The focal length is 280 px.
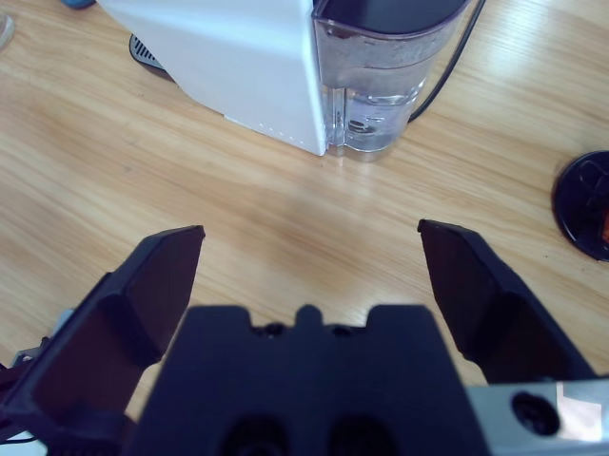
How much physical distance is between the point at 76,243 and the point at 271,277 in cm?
23.6

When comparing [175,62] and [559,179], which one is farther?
[559,179]

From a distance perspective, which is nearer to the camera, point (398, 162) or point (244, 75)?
point (244, 75)

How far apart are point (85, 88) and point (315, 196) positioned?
1.077ft

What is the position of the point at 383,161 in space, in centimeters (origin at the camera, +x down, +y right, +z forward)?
(-8.5, 7.6, 30.0)

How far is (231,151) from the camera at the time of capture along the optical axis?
1.047ft

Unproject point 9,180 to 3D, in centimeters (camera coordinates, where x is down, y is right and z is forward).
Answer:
(-7.8, -38.7, 34.7)

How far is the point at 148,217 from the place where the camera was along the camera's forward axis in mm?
320

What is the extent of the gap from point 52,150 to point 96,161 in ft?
0.224

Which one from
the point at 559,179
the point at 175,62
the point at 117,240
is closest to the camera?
the point at 175,62

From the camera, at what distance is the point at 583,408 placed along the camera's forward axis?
4.3 centimetres

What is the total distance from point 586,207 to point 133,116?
0.495m

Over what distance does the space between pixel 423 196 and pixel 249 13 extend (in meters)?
0.218

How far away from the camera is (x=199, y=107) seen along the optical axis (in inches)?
12.99

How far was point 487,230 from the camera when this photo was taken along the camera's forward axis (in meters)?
0.281

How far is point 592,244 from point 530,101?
0.157 metres

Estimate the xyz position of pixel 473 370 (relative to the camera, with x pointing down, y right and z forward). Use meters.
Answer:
(0.118, 0.147, 0.255)

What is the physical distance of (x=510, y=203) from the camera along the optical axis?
0.281 metres

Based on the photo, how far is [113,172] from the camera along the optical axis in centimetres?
33.2

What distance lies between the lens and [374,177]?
0.299m

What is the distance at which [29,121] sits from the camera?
354 mm

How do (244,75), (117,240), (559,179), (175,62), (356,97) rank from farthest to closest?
(117,240), (559,179), (175,62), (244,75), (356,97)

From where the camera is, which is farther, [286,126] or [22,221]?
[22,221]
